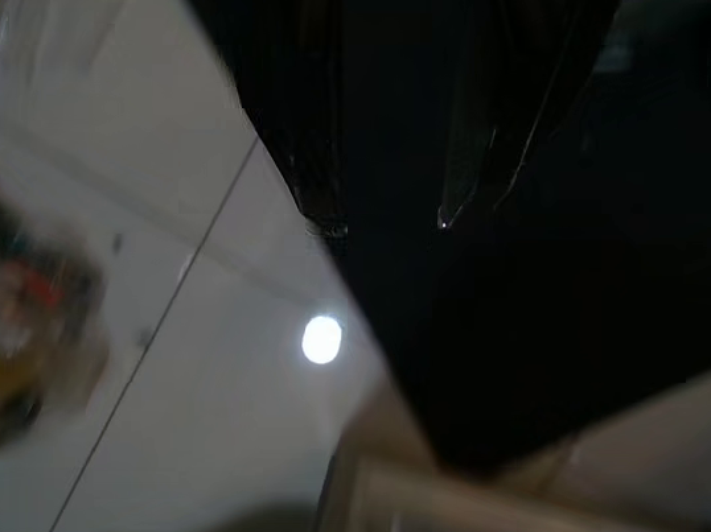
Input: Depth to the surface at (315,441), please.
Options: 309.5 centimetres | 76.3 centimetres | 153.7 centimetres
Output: 76.3 centimetres
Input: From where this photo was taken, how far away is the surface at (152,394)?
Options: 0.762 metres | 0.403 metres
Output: 0.762 metres
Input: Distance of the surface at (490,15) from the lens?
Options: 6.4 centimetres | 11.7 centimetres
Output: 6.4 centimetres
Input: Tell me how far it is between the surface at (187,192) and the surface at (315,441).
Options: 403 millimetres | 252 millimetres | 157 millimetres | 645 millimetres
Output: 403 millimetres
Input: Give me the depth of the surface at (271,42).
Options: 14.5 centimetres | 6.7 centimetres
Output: 6.7 centimetres
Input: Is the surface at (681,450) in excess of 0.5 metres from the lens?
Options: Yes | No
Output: Yes
